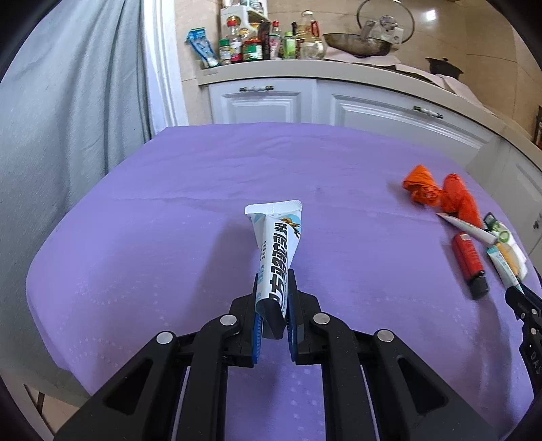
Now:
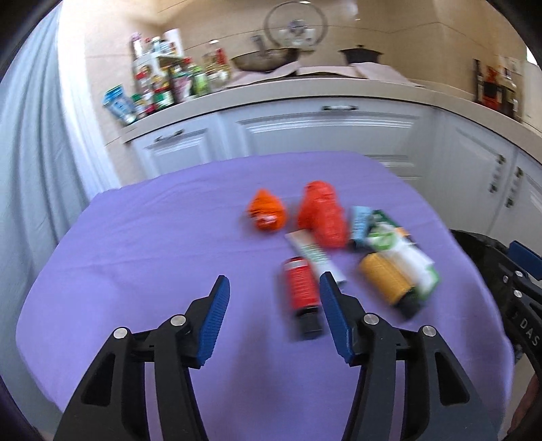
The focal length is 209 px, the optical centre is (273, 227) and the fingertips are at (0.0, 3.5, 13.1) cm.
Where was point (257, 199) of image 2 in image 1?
[415, 173]
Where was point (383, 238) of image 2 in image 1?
[500, 233]
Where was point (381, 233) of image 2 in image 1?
[499, 229]
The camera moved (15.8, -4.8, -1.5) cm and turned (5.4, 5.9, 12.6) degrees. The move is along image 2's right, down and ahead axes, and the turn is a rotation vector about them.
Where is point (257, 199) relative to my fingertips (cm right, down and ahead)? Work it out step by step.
Same point in image 1: (415, 173)
Lens distortion: too large to triangulate
Depth by eye ≈ 24.6 cm
Right of the camera ≈ -2.0 cm
Down from the camera ≈ -3.4 cm
From the fingertips = (right, down, depth) − fingertips = (-2.0, -3.4, 24.6) − (0.0, 3.5, 13.1) = (-2.0, -6.9, 11.5) cm
If I closed now, would that point be between the fingertips? no
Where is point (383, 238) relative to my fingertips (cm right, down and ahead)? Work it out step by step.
Same point in image 1: (500, 233)
Lens distortion: too large to triangulate
Depth by eye ≈ 17.9 cm
Right of the camera ≈ 10.5 cm
Down from the camera ≈ 1.0 cm
From the fingertips = (right, down, depth) − fingertips = (10.5, 1.0, 17.9) − (0.0, 3.5, 13.1) = (10.5, -2.5, 4.8) cm
If I closed now, would that point be between the fingertips? no
